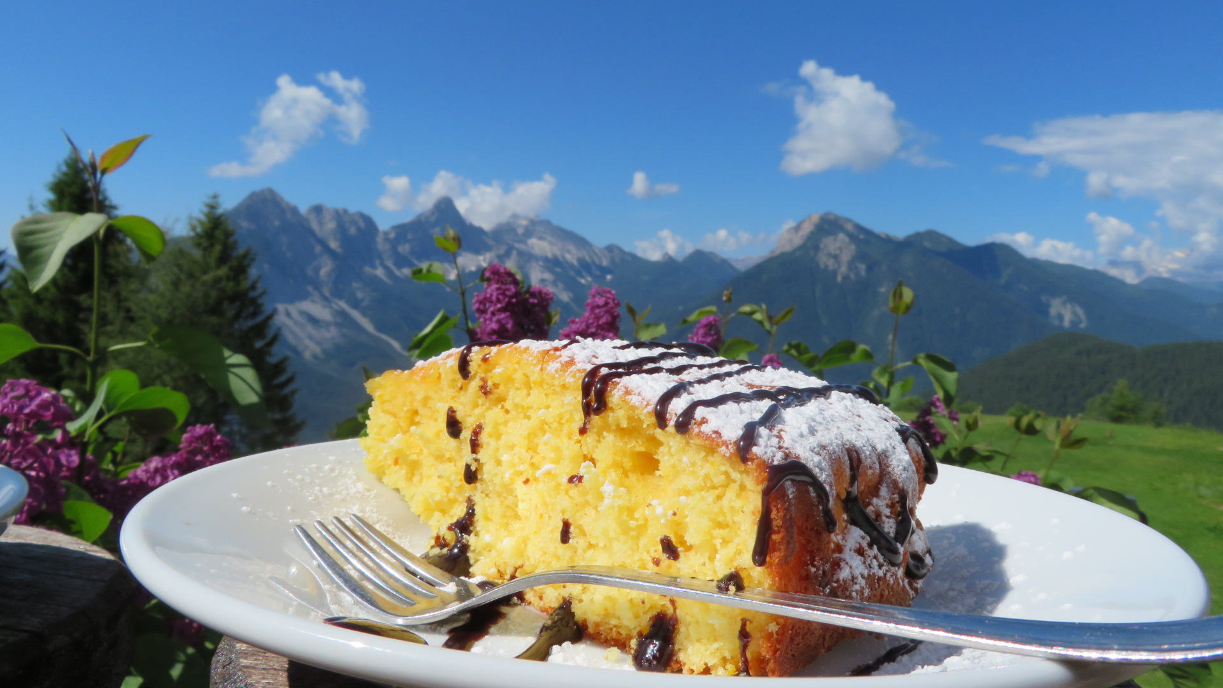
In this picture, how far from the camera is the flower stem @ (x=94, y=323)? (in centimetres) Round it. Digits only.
47
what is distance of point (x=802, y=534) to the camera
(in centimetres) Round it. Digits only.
28
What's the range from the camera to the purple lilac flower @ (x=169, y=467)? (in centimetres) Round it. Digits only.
46
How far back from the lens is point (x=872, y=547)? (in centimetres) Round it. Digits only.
31
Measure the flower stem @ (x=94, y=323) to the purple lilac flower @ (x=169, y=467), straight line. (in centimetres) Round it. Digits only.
10
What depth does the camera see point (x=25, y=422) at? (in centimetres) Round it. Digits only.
43
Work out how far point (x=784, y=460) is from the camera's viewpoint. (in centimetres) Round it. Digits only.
28
